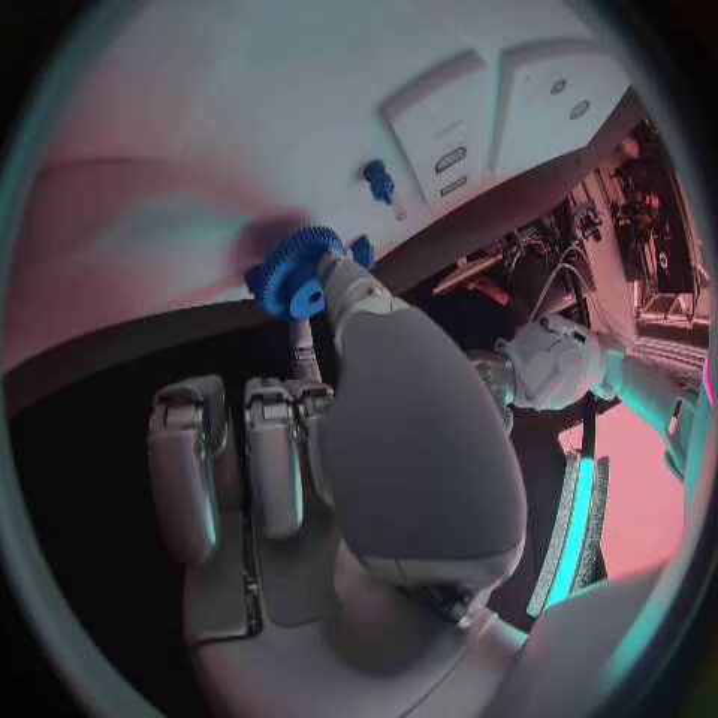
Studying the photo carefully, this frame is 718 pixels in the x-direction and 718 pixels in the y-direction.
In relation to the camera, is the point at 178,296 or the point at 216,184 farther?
the point at 178,296

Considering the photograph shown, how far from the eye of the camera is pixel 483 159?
0.11 metres

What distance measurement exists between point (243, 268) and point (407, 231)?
0.570ft

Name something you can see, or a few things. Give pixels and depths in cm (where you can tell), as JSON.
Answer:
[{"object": "gear", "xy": [292, 277]}, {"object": "peg", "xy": [379, 178], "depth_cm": 9.8}]

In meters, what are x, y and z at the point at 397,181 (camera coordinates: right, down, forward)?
(0.030, -0.099, 0.118)

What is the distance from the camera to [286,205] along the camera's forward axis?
0.319ft

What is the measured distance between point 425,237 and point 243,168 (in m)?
0.25

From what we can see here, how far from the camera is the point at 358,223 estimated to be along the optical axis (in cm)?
15.3

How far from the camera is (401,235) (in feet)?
0.70

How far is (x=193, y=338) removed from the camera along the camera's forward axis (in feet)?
0.62

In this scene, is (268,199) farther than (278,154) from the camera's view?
Yes

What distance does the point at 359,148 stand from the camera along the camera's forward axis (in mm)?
82

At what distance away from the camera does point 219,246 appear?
0.09 meters

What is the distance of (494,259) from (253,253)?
63.34 inches

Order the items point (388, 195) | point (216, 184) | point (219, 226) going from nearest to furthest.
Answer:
point (216, 184)
point (219, 226)
point (388, 195)

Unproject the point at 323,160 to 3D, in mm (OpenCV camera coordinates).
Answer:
(-14, -78, 80)

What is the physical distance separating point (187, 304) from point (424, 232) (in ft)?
0.85

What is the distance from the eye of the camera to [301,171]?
8.0 centimetres
